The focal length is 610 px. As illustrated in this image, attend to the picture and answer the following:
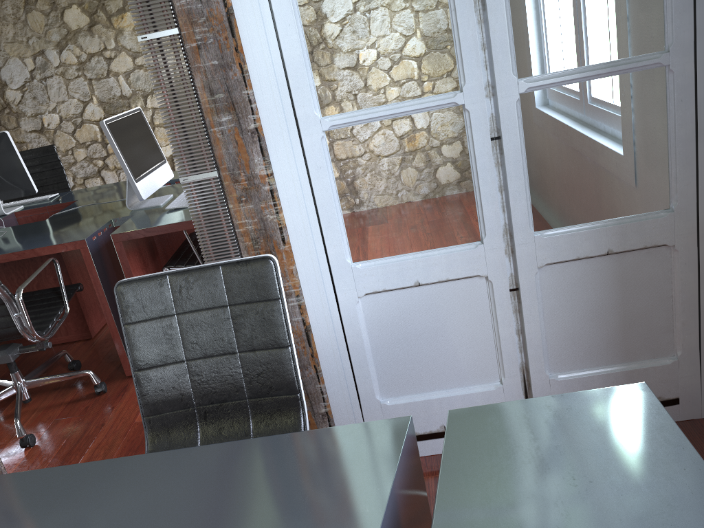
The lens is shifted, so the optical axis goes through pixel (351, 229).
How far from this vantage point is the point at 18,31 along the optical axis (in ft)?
14.8

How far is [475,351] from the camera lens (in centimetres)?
195

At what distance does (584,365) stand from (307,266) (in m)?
0.94

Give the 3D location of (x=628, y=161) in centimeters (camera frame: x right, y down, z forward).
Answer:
(79, -19, 173)

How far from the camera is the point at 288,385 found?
1534 mm

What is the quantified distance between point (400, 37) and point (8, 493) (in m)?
1.40

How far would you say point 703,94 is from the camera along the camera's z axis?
64.8 inches

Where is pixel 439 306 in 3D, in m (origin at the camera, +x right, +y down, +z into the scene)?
(0.27, 0.24, 1.90)

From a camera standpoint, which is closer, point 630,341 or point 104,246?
point 630,341

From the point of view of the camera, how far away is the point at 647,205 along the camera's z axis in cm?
177

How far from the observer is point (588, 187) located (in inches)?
69.1

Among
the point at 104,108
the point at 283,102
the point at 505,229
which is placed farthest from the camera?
the point at 104,108

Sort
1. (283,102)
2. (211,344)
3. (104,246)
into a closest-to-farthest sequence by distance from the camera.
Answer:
(211,344)
(283,102)
(104,246)

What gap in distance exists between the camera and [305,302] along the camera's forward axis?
189cm

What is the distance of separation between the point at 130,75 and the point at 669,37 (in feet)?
13.0

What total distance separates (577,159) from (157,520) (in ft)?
4.53

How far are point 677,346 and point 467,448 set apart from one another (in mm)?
1147

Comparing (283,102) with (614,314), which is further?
(614,314)

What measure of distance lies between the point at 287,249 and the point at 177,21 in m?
0.71

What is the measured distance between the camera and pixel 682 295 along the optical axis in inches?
72.5

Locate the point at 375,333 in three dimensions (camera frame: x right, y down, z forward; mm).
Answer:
(73, 331, 1939)

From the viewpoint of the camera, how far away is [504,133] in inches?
66.8

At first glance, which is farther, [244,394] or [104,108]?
[104,108]
